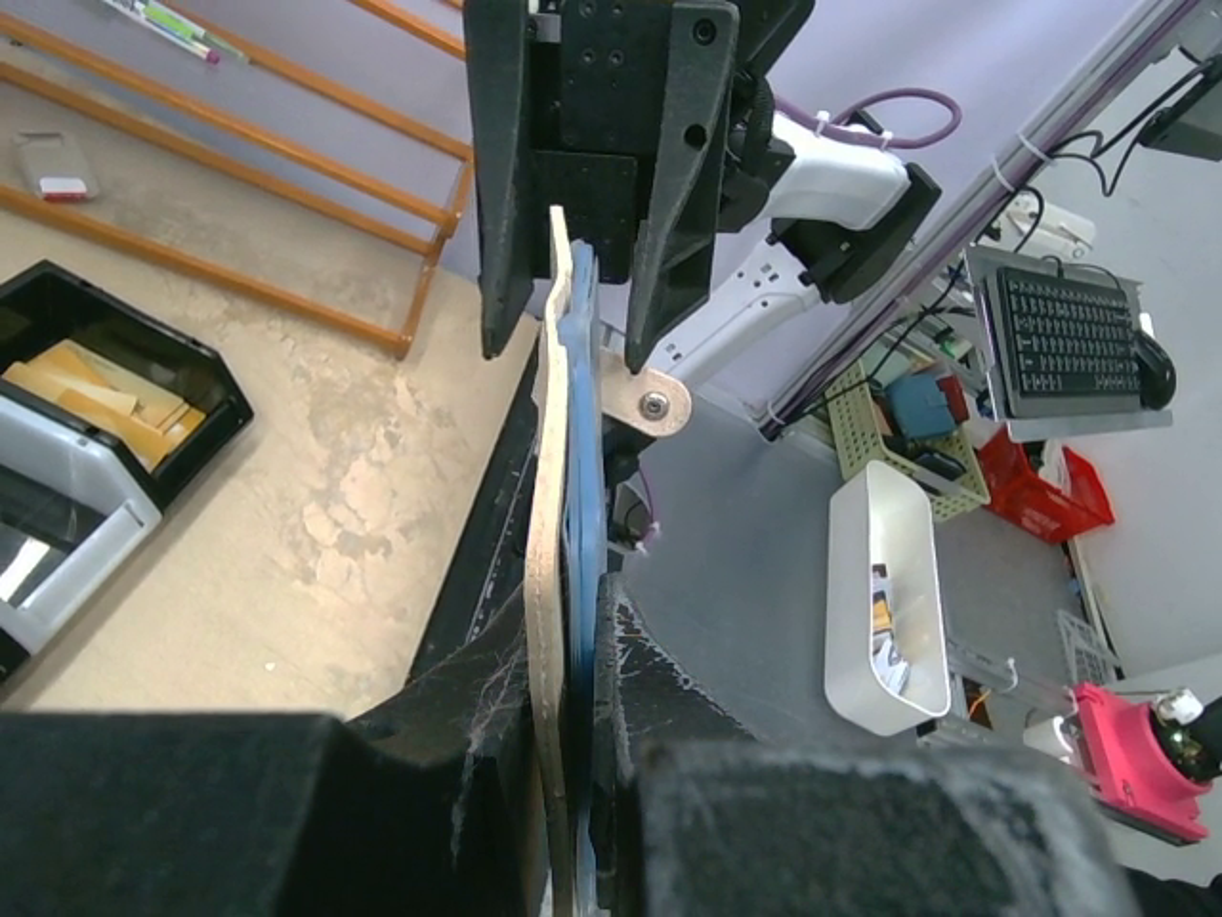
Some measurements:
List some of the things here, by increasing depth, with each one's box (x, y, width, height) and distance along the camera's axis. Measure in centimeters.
1. white plastic bin: [0, 395, 162, 260], 50.0 cm
2. black plastic bin: [0, 262, 254, 250], 57.1 cm
3. black keyboard: [997, 267, 143, 132], 77.8 cm
4. black computer mouse: [1134, 331, 42, 80], 91.8 cm
5. white plastic bin: [825, 460, 126, 276], 94.6 cm
6. yellow plastic basket: [827, 363, 162, 159], 104.7 cm
7. red plastic basket: [980, 430, 135, 113], 301.0 cm

